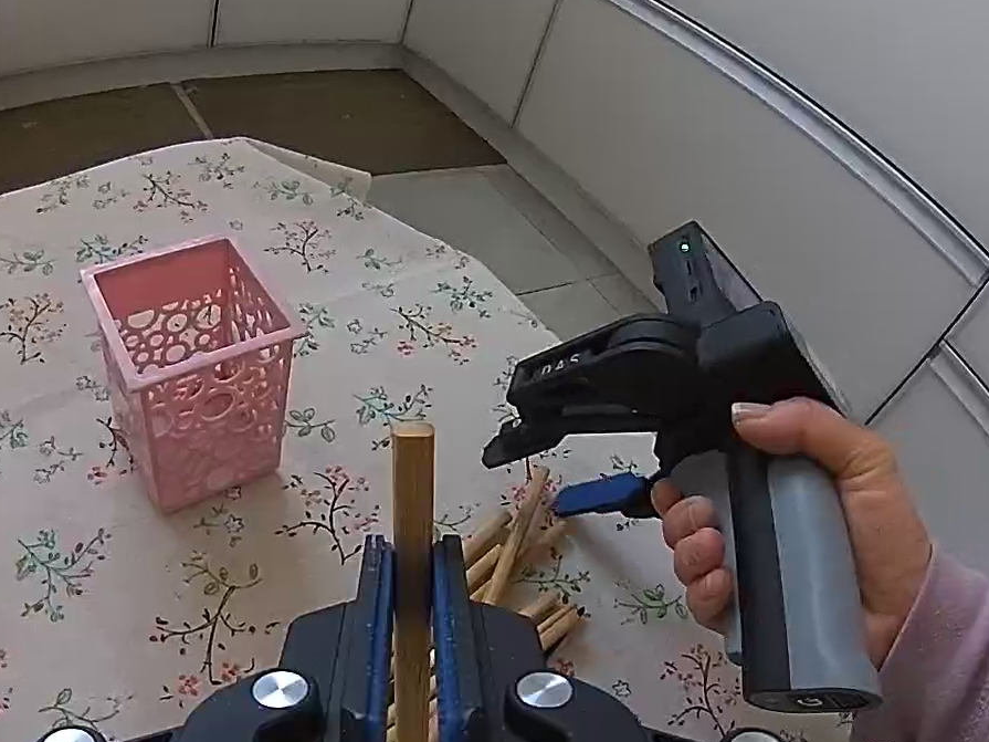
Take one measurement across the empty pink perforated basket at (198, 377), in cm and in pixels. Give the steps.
Physical size: about 11.7 cm
Edges: (176, 245), (240, 485)
Apparent size = sqrt((240 - 176)^2 + (485 - 245)^2) = 248 px
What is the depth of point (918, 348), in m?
0.617
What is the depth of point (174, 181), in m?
0.474
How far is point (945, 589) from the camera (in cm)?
17.6
